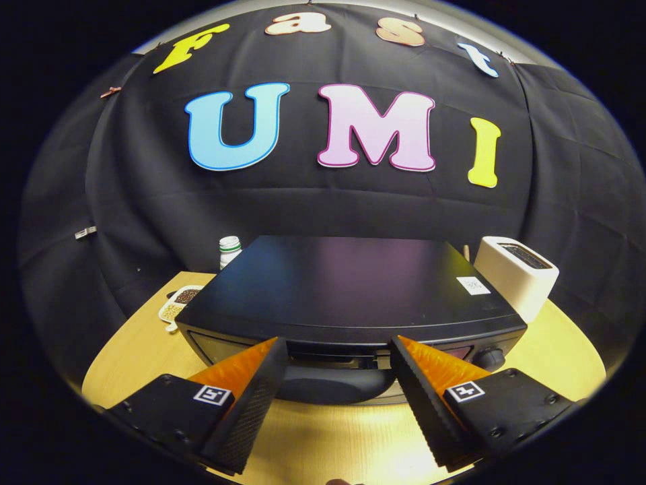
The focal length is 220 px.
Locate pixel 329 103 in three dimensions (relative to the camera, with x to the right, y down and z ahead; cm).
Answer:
(0.9, -48.5, 54.3)

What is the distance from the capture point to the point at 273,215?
67.6cm

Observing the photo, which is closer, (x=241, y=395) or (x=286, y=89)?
(x=241, y=395)

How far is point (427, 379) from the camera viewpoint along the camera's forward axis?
7.9 centimetres

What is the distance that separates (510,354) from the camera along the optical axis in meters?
0.216

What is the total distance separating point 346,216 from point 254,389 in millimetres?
633

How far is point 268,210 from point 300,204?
10.2 centimetres

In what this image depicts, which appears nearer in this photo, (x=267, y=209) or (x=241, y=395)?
(x=241, y=395)

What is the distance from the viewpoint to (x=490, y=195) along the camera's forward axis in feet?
2.108

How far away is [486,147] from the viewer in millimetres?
574

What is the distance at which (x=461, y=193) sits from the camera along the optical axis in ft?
2.114

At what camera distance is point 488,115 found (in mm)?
519

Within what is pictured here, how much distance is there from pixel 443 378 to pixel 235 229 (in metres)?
0.717

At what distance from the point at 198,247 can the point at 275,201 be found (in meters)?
0.343

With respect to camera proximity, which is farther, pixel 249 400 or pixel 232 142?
pixel 232 142

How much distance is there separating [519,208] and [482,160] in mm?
327

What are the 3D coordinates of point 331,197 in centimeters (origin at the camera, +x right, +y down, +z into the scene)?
(2.4, -15.8, 65.7)

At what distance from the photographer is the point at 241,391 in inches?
2.98

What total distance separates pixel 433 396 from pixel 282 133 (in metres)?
0.712

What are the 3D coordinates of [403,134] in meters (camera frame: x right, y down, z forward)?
(0.242, -0.391, 0.579)

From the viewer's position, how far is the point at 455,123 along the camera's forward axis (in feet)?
1.803
